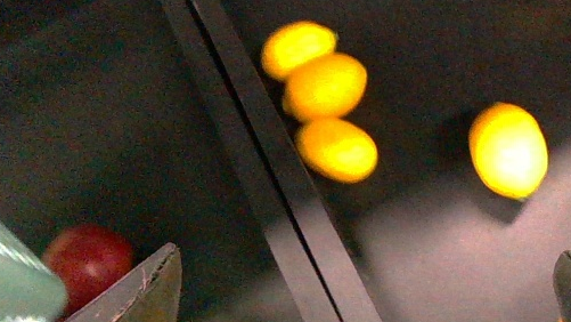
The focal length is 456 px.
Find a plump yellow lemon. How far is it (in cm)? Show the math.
Location: (509, 149)
Endpoints: (487, 108), (530, 195)
Size in the image = √((530 - 487)² + (195 - 108)²) = 97 px
Physical size ≈ 8.7 cm
Depth = focal length · physical size / size in the image = 456 · 8.7 / 97 = 40.9 cm
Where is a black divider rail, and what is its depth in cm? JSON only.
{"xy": [296, 226], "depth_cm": 39.3}
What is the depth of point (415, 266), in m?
0.407
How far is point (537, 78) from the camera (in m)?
0.478
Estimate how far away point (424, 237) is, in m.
0.418
